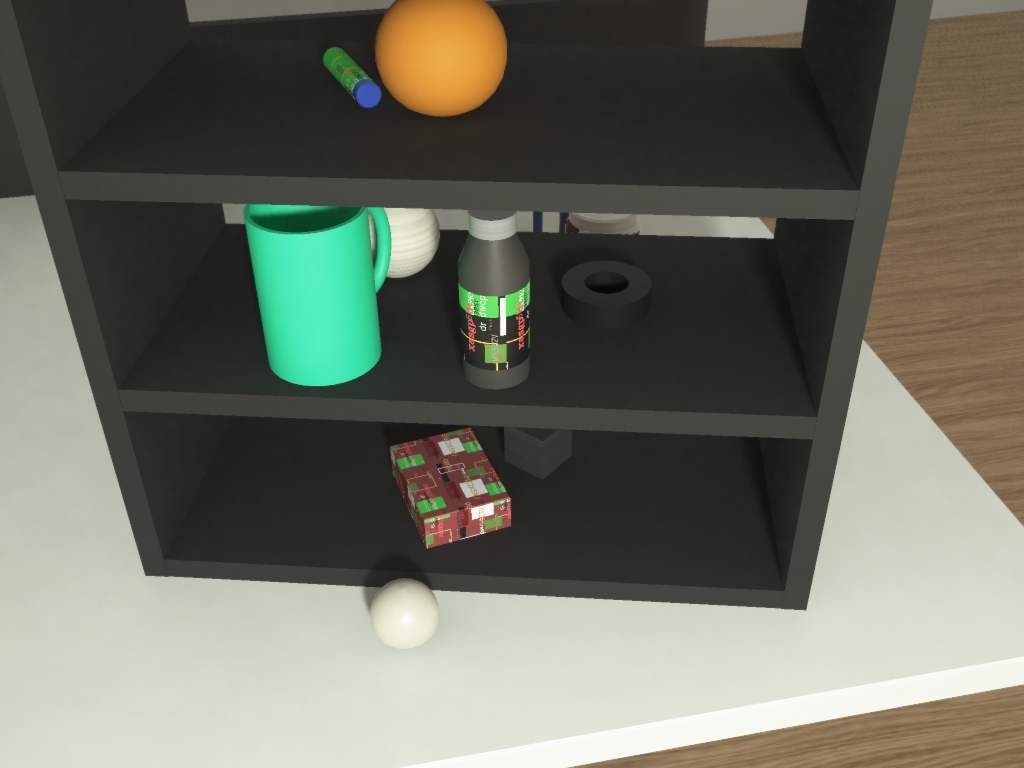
depth from camera for the marker at <352, 77> Maybe 70.0 cm.
i need the depth for the bottle at <494, 301> 66.8 cm or so.
Compute the depth of the box at <450, 487> in camera coordinates. Approximately 81.8 cm.
